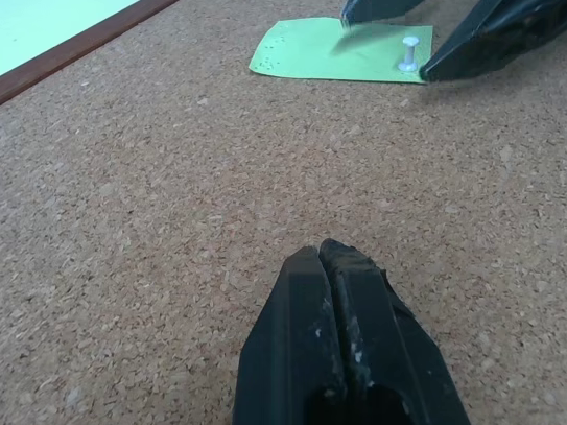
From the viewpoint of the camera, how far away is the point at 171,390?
0.299 ft

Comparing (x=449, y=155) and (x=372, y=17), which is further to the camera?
(x=372, y=17)

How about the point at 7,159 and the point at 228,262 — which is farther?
the point at 7,159

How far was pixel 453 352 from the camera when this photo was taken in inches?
3.61

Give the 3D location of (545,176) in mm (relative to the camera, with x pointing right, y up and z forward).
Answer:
(80, 11, 125)

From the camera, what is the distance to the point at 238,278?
109 mm

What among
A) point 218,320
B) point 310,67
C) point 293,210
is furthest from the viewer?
point 310,67

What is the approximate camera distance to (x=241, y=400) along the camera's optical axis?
60 millimetres

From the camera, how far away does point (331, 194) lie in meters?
0.126

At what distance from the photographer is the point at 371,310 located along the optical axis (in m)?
0.069

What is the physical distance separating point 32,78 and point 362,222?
16.0cm

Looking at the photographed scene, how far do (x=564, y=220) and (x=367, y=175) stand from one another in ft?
0.185

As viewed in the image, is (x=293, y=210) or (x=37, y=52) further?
(x=37, y=52)

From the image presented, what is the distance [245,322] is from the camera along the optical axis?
100 millimetres

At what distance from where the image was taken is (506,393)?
3.36 inches

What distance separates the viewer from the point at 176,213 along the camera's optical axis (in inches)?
4.94

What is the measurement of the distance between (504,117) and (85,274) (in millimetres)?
145

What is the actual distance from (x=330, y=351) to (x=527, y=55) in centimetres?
16.7

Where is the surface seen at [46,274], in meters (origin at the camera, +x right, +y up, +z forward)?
(-0.065, -0.017, 0.114)

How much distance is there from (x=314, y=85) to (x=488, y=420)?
0.129m

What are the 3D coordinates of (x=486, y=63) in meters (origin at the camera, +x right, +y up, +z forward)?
(0.070, 0.052, 0.144)

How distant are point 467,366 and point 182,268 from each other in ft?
0.242

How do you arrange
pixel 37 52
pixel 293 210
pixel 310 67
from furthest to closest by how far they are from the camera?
1. pixel 37 52
2. pixel 310 67
3. pixel 293 210
